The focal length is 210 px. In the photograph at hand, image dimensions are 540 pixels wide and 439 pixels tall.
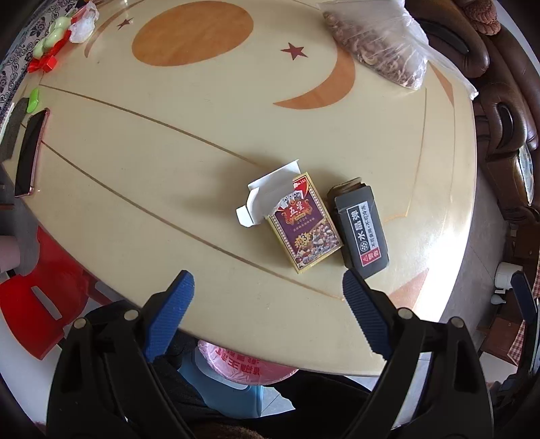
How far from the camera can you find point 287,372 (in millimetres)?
427

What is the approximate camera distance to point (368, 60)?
23.6 centimetres

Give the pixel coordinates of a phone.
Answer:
(30, 152)

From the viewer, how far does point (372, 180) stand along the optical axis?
24.3 cm

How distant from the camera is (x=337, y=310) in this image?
0.774ft

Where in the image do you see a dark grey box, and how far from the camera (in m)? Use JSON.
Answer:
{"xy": [363, 230], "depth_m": 0.211}

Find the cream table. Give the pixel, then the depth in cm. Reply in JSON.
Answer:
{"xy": [168, 188], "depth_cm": 21.0}

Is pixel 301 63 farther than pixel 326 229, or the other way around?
pixel 301 63

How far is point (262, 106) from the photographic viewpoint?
0.224 m

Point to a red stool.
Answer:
(40, 304)

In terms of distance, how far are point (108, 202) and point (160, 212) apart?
0.079 metres

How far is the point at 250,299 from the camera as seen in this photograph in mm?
222

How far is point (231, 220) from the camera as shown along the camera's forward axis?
0.220 meters

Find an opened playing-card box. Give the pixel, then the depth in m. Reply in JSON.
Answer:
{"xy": [301, 221], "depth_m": 0.207}

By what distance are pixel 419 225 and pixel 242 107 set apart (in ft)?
0.976

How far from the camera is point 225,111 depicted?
21.9 centimetres

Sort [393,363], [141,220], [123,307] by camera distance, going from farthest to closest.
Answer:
[123,307] → [141,220] → [393,363]

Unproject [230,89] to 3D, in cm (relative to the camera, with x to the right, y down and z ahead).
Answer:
(-4.9, -15.8, 21.9)

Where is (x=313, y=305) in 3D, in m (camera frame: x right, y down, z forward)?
(0.052, 0.106, 0.232)

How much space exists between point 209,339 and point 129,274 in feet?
0.413

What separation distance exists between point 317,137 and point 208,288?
0.711 feet

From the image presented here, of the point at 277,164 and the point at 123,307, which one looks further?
the point at 123,307
